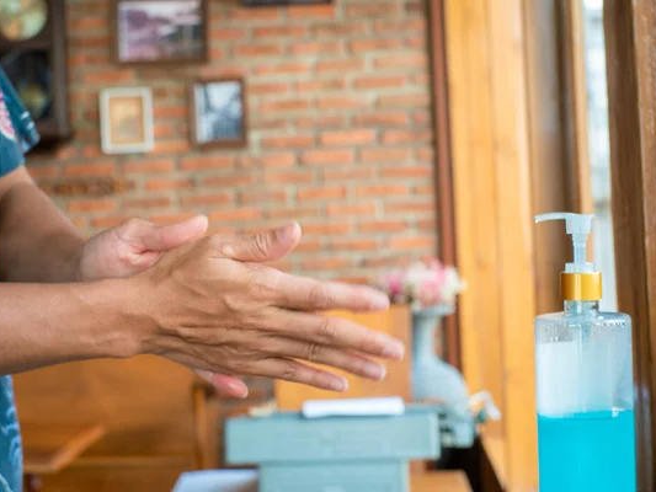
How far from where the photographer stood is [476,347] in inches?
134

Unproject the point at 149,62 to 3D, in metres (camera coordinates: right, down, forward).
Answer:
(-0.79, -0.81, 3.53)

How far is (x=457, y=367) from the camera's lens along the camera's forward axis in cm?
342

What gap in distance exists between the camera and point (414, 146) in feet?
11.5

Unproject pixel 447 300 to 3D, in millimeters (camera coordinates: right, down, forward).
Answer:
(438, 201, 2943)

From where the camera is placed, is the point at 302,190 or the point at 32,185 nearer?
the point at 32,185

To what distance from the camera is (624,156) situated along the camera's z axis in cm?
74

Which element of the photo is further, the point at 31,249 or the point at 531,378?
the point at 531,378

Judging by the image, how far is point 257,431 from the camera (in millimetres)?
1455

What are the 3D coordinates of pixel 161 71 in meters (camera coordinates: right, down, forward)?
(-0.74, -0.77, 3.55)

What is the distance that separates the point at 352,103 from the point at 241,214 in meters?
0.69

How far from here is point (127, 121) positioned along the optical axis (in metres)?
3.58

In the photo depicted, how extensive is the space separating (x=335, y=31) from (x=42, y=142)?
1.39 metres

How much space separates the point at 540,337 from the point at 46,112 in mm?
3293

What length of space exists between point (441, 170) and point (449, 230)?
26 cm

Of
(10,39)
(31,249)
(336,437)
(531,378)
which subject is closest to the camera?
(31,249)

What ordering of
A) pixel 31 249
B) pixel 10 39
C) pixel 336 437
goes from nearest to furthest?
pixel 31 249, pixel 336 437, pixel 10 39

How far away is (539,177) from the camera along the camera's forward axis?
1404 mm

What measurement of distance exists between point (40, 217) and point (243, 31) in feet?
8.60

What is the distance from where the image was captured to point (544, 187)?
1393 mm

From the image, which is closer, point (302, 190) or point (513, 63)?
point (513, 63)

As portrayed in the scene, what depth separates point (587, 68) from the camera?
1.40 m

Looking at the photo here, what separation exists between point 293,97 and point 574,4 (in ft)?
7.67
